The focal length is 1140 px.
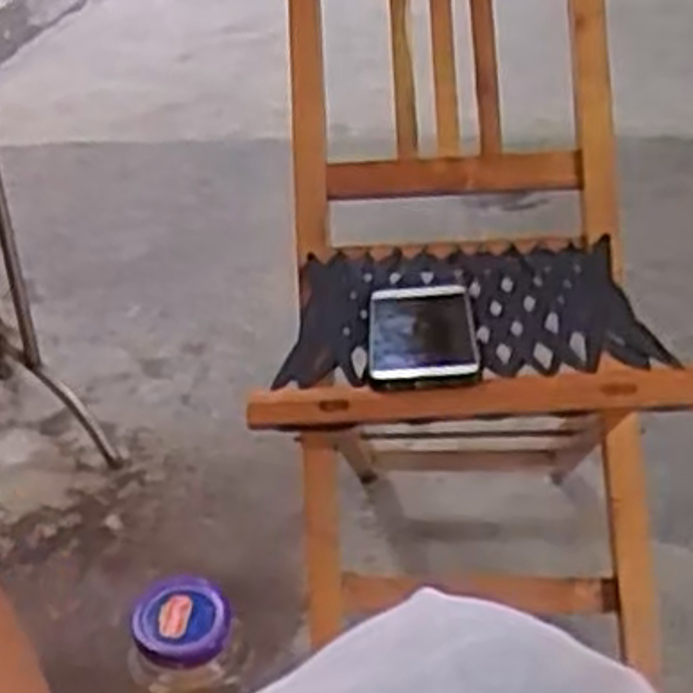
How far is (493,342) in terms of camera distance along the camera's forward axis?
2.868 ft

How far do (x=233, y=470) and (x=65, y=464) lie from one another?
8.04 inches

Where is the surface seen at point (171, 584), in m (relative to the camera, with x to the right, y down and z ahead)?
(-0.132, 0.177, 0.862)

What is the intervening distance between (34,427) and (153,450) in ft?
0.509

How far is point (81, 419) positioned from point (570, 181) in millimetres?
614

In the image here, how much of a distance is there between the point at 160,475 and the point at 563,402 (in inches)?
22.83

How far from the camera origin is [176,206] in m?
1.826

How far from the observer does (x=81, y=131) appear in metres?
2.071

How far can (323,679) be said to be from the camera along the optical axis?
0.438m

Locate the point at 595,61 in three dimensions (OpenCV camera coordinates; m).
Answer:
(0.203, -0.235, 0.951)

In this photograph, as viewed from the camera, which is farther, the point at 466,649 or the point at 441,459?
the point at 441,459

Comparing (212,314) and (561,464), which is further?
(212,314)

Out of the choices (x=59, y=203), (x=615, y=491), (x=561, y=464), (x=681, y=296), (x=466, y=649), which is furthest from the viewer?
(x=59, y=203)

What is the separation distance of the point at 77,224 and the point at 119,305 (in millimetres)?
331

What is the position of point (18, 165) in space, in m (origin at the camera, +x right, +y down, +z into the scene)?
(-0.577, -0.317, 1.944)

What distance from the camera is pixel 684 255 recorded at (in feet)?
5.058

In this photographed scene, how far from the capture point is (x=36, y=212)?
1830 millimetres

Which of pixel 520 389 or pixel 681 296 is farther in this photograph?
pixel 681 296

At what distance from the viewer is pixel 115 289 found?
159.3 centimetres

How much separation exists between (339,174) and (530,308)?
0.210 metres

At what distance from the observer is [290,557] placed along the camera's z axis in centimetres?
113.9

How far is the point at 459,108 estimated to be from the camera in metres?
1.134

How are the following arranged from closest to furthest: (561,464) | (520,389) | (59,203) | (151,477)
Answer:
(520,389)
(561,464)
(151,477)
(59,203)
